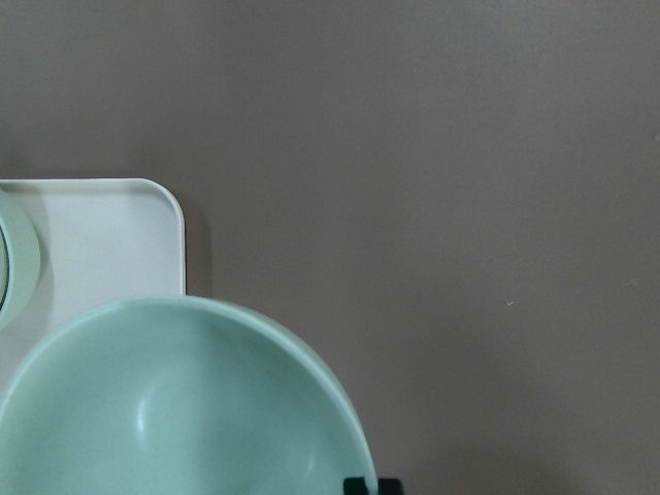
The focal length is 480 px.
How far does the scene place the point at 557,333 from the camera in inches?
12.69

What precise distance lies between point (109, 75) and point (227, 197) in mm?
132

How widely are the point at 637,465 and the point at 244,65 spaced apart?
0.389 m

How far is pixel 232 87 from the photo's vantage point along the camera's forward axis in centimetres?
34.9

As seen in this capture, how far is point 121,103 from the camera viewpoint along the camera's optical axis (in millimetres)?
364

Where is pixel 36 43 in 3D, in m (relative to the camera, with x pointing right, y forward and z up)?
(-0.231, 0.373, 0.159)

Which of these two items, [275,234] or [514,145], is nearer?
[514,145]

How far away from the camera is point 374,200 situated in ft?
1.106

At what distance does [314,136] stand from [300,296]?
4.59 inches

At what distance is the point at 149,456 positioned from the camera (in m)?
0.200

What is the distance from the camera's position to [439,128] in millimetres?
326

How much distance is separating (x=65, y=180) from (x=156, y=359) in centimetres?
23.7

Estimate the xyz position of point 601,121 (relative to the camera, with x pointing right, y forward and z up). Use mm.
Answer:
(175, 308, 81)

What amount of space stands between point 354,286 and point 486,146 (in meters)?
0.132

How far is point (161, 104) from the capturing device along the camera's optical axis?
14.14 inches

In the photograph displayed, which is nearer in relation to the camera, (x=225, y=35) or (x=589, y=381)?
(x=589, y=381)

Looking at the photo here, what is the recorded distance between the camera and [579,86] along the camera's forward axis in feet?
1.012

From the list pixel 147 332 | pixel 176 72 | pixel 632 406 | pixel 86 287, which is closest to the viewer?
pixel 147 332

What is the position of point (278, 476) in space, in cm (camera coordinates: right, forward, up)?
(-2.2, 20.1, -9.7)

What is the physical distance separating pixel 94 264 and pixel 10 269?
56 millimetres

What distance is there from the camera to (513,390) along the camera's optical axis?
330mm

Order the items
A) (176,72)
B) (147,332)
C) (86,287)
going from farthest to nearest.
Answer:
(86,287) → (176,72) → (147,332)
